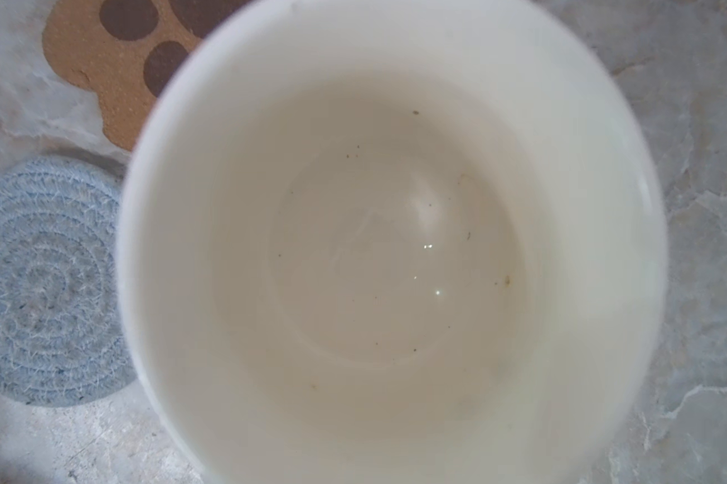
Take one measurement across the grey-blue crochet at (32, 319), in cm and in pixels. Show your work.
Real span ~ 10.3 cm
Endpoints: (20, 166), (40, 404)
Apparent span = sqrt((40 - 20)**2 + (404 - 166)**2) = 239 px
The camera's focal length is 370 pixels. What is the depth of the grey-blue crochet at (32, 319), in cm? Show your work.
Depth = focal length * real span / apparent span = 370 * 10.3 / 239 = 15.9 cm
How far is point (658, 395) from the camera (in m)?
0.205
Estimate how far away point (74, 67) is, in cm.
16.5
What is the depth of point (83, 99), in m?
0.173
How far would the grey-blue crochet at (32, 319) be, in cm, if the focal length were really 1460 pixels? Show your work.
Depth = focal length * real span / apparent span = 1460 * 10.3 / 239 = 62.9 cm
